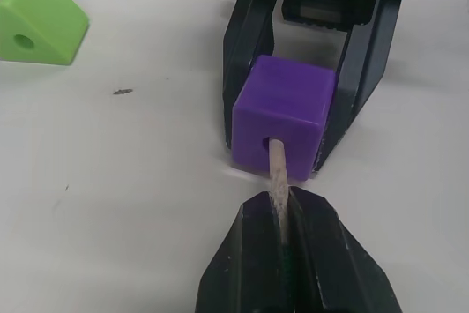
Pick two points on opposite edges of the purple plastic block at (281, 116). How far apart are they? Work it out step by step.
True span ≈ 2.7 cm
Endpoints: (234, 105), (323, 127)
Span in pixels = sqrt((323 - 234)^2 + (127 - 105)^2) = 92 px
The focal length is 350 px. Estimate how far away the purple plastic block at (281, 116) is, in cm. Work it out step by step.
Distance = focal length * true span / span in pixels = 350 * 2.7 / 92 = 10.3 cm
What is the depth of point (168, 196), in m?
0.11
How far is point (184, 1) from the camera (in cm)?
16.8
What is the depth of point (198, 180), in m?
0.12
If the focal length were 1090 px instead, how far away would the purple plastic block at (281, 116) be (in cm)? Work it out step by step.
Distance = focal length * true span / span in pixels = 1090 * 2.7 / 92 = 32.0 cm
